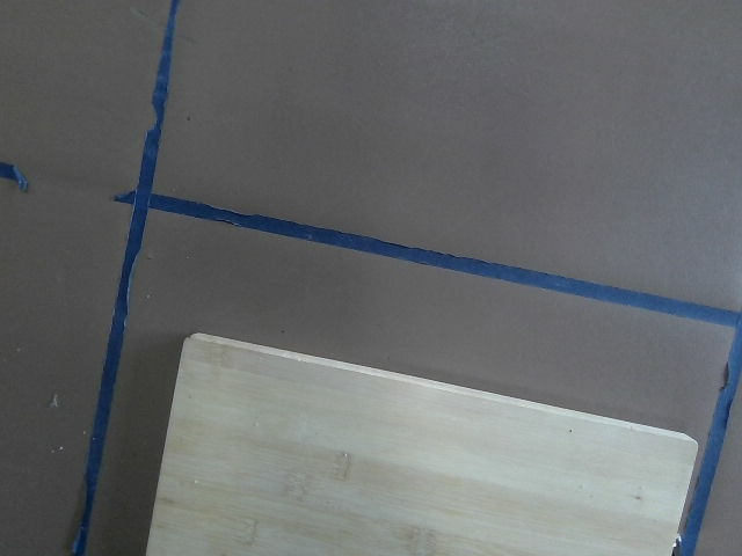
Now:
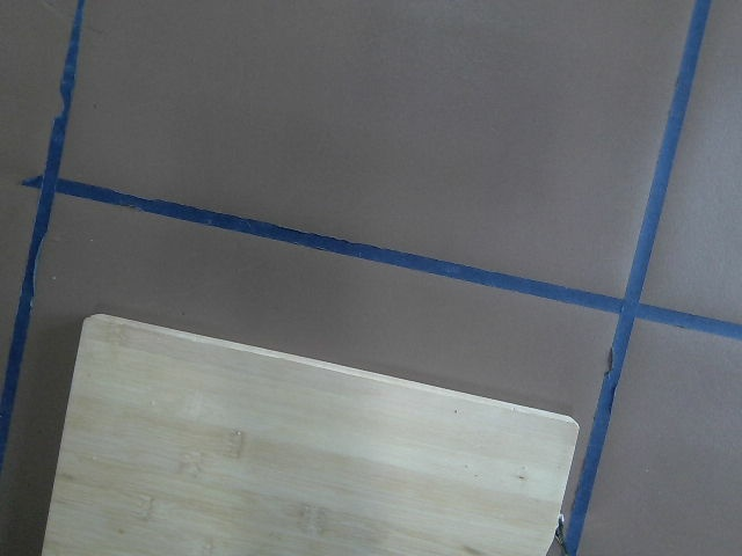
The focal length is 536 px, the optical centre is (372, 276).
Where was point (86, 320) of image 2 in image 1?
[186, 340]
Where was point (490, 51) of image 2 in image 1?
[602, 56]
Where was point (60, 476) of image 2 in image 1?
[161, 500]
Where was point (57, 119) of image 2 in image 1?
[150, 133]
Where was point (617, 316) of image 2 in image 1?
[733, 330]
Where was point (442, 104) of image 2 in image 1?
[551, 112]
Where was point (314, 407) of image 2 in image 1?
[423, 427]
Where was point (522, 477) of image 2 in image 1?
[639, 497]
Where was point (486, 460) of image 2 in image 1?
[601, 480]
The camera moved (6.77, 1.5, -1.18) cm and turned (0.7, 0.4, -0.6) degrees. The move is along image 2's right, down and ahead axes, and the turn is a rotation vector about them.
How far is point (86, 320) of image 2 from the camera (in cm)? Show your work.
In image 1: (186, 340)
Lens distortion: small
With the camera's turn undone = (186, 340) rotated by (-0.7, -0.4, 0.6) degrees = (181, 345)
Parallax in x = 181 - 86 = 95 px
Pixels from centre = 181 - 372 = -191 px
Depth = (focal length · move right - pixels from centre · move ahead) / parallax = (536 · 6.77 - (-191) · (-1.18)) / 95 = (3628.72 - 225.38) / 95 = 3403.34 / 95 = 35.8 cm
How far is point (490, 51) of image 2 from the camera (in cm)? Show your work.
In image 1: (602, 56)
Lens distortion: small
With the camera's turn undone = (602, 56) rotated by (-0.7, -0.4, 0.6) degrees = (599, 67)
Parallax in x = 599 - 490 = 109 px
Pixels from centre = 599 - 372 = 227 px
Depth = (focal length · move right - pixels from centre · move ahead) / parallax = (536 · 6.77 - 227 · (-1.18)) / 109 = (3628.72 - (-267.86)) / 109 = 3896.58 / 109 = 35.7 cm
